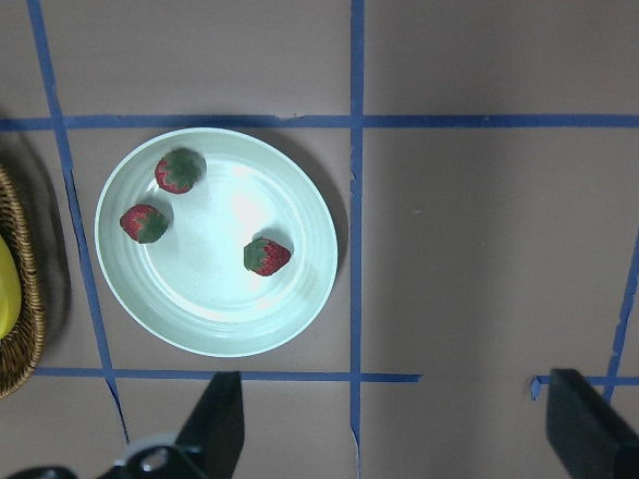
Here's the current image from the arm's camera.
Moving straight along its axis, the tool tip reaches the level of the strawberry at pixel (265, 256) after 9.8 in.
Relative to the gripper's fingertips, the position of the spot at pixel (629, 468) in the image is lower.
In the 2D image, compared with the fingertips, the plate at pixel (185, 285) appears higher.
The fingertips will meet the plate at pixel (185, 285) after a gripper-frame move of 6.6 in left, 1.7 in down and 11.0 in forward.
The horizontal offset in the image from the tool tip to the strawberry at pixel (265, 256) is 3.6 in left.
